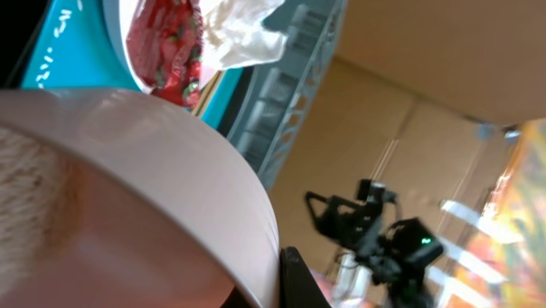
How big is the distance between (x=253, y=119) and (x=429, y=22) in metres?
0.535

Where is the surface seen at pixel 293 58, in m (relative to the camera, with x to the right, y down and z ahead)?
(0.030, -0.138, 0.426)

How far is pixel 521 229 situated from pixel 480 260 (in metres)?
0.190

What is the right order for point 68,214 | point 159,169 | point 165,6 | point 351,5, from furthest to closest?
point 351,5 > point 165,6 > point 68,214 > point 159,169

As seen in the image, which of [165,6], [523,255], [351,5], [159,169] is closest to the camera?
[159,169]

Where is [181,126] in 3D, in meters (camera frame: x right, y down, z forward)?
(-0.025, -0.008, 0.081)

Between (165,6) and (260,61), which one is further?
(260,61)

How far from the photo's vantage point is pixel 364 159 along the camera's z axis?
3.723ft

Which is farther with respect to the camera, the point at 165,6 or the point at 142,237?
the point at 165,6

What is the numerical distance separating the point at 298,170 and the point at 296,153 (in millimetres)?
67

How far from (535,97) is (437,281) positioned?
29.92 inches

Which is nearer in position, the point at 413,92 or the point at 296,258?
the point at 296,258

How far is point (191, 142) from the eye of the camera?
3.08 inches

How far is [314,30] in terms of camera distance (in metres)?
0.419

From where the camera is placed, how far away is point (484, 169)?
111.9cm

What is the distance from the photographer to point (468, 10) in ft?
1.952

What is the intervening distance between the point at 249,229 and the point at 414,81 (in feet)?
3.670

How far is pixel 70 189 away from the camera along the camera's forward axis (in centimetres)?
11.2

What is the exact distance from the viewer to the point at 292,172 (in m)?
1.131

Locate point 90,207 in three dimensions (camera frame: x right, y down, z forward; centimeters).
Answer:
(-7.4, 2.2, 12.0)

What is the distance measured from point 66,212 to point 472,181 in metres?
1.323

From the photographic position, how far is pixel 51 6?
137mm

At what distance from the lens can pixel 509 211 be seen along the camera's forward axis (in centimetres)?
110.6
